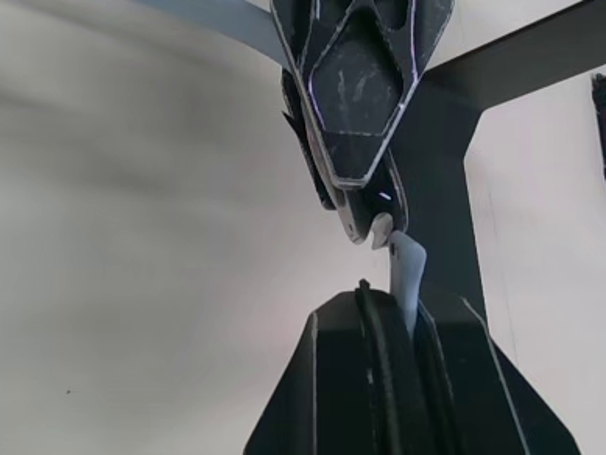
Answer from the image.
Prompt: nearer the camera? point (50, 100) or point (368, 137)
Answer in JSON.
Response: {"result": "point (368, 137)"}

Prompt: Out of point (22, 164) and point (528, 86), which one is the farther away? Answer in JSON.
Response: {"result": "point (528, 86)"}

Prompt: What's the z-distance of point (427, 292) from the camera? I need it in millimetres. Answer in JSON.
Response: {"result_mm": 80}

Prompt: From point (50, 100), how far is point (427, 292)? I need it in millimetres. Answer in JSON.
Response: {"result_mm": 121}

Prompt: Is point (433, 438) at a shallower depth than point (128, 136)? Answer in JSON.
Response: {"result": true}

